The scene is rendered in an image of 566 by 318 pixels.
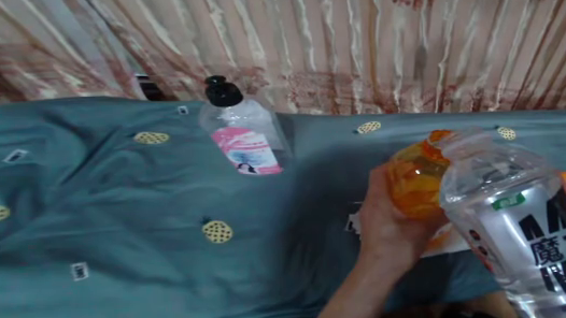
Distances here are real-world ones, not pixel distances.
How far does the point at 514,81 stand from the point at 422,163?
78.8 cm

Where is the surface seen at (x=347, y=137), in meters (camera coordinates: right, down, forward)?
(0.097, -0.044, 0.555)

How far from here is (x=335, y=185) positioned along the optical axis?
505mm

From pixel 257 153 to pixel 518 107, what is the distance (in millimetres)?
858

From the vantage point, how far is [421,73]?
862mm

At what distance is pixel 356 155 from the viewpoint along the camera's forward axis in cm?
53.1

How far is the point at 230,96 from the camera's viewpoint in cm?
39.0

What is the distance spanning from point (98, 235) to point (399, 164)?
0.379 meters

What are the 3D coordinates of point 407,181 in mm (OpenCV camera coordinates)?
(108, 30, 303)

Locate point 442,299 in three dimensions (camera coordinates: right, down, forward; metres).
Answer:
(0.177, 0.217, 0.391)

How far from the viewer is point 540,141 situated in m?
0.490

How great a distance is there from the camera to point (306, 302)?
415mm

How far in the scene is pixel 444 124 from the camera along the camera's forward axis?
0.531 m

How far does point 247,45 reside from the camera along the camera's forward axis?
101.0 cm

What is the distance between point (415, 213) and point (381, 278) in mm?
72

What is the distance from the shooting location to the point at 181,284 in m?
0.455
